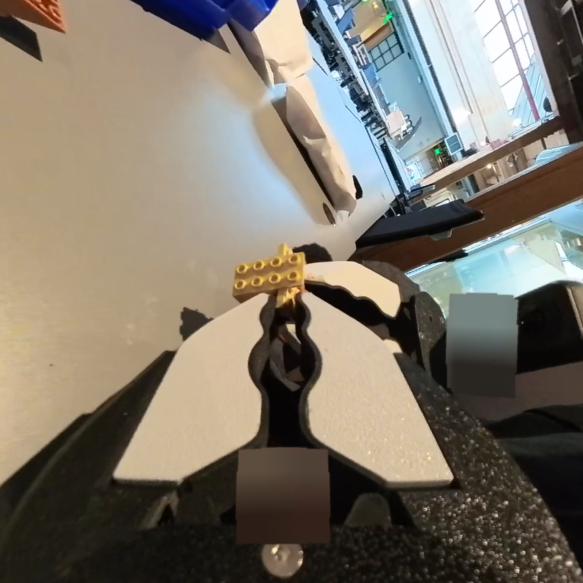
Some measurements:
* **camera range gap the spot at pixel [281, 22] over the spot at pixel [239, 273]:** 11.9 in
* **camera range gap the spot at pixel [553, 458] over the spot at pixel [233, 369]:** 6.5 in
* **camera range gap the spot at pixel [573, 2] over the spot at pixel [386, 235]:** 137.9 in
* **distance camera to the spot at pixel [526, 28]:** 190.7 in
